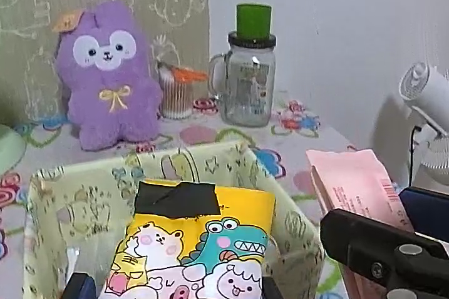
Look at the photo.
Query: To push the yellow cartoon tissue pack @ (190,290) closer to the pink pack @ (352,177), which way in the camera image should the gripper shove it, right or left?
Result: right
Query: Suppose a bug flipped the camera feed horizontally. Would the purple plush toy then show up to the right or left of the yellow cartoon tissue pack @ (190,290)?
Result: right
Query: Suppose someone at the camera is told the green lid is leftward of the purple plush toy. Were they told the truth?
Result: no
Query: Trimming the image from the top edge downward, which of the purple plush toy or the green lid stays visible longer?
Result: the purple plush toy
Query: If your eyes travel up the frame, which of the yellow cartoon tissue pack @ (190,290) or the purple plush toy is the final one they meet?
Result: the purple plush toy
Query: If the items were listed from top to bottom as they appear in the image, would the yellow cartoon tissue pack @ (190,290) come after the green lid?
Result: yes
